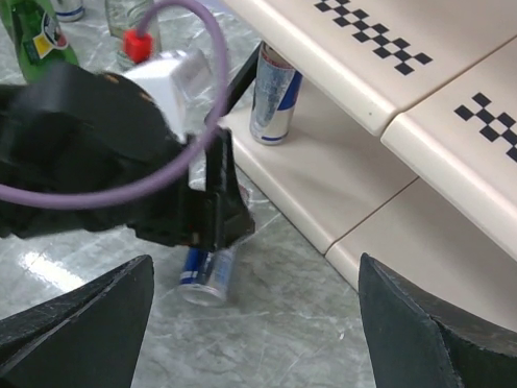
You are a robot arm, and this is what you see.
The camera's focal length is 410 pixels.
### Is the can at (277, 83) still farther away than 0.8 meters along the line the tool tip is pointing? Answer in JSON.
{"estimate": false}

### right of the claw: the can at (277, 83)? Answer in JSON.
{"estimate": true}

